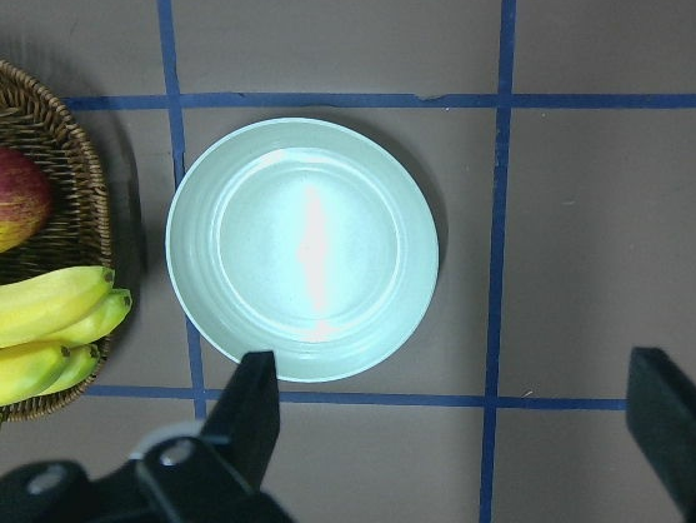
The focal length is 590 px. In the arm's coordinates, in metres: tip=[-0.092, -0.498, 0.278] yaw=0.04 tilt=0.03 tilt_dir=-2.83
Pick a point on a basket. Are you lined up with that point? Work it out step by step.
Basket: at (38, 125)
Going straight down, the gripper lands at: (444, 192)
Gap right in the picture ≈ -0.296 m
Gap up in the picture ≈ 0.054 m
Picture right, in the arm's axes = (cos(yaw), sin(yaw)) = (cos(0.04), sin(0.04)) = (0.999, 0.040)
Picture up, in the arm's axes = (-sin(yaw), cos(yaw)) = (-0.040, 0.999)
Move = gap right × picture right + gap up × picture up = -0.296 × (0.999, 0.040) + 0.054 × (-0.040, 0.999) = (-0.298, 0.042) m
Target = tip + move = (-0.092, -0.498) + (-0.298, 0.042) = (-0.390, -0.456) m
Length of the move = √((-0.298)² + 0.042²) = 0.301 m
Lined up (within 0.02 m)? 0.301 ≥ 0.02, so no
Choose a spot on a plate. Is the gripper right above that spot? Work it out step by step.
Plate: at (304, 247)
Going straight down, the gripper lands at: (444, 192)
Gap right in the picture ≈ -0.106 m
Gap up in the picture ≈ -0.040 m
Picture right, in the arm's axes = (cos(yaw), sin(yaw)) = (cos(0.04), sin(0.04)) = (0.999, 0.040)
Picture up, in the arm's axes = (-sin(yaw), cos(yaw)) = (-0.040, 0.999)
Move = gap right × picture right + gap up × picture up = -0.106 × (0.999, 0.040) + (-0.040) × (-0.040, 0.999) = (-0.104, -0.044) m
Target = tip + move = (-0.092, -0.498) + (-0.104, -0.044) = (-0.196, -0.542) m
Length of the move = √((-0.104)² + (-0.044)²) = 0.113 m
Lined up (within 0.02 m)? 0.113 ≥ 0.02, so no
